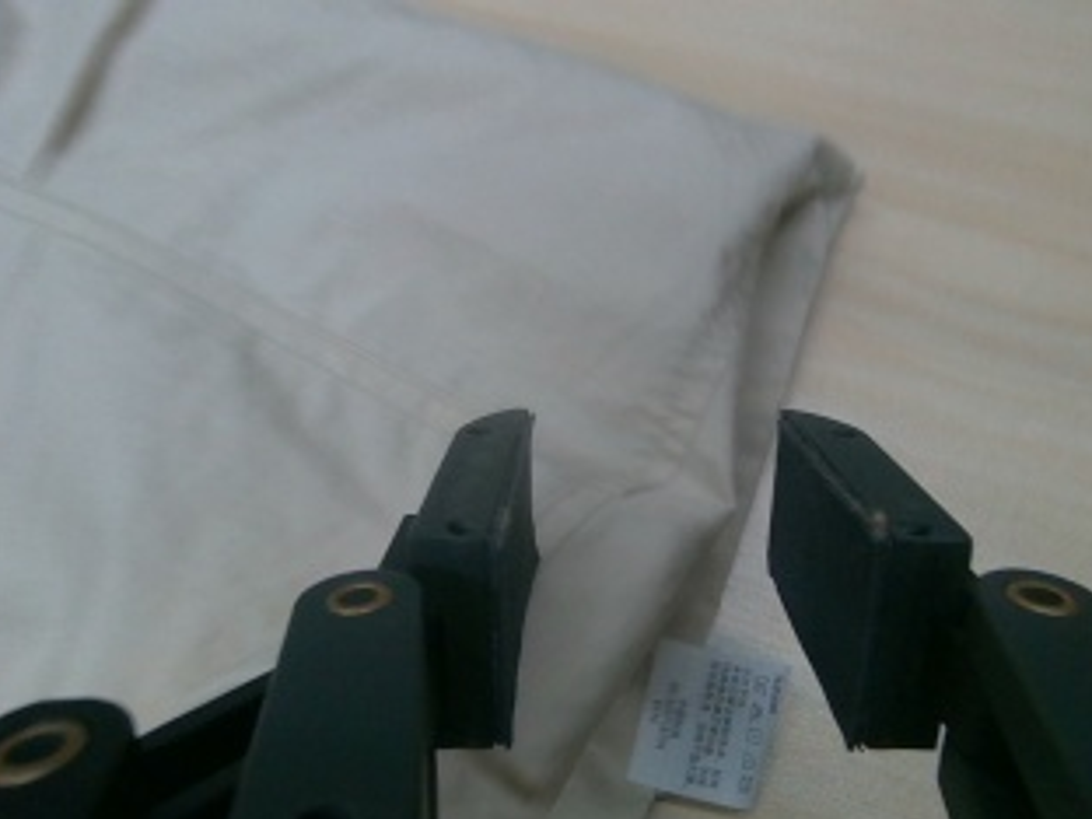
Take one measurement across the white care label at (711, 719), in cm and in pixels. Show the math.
Physical size ≈ 2.5 cm
Opposite edges: (644, 703), (776, 736)
Size in pixels = √((776 − 644)² + (736 − 703)²) = 136 px
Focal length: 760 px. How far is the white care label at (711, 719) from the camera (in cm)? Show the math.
Depth = focal length × physical size / size in pixels = 760 × 2.5 / 136 = 14.0 cm
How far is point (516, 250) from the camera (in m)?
0.186
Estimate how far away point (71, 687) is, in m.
0.147
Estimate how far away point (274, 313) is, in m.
0.181
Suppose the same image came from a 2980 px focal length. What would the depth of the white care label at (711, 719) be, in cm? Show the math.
Depth = focal length × physical size / size in pixels = 2980 × 2.5 / 136 = 54.8 cm
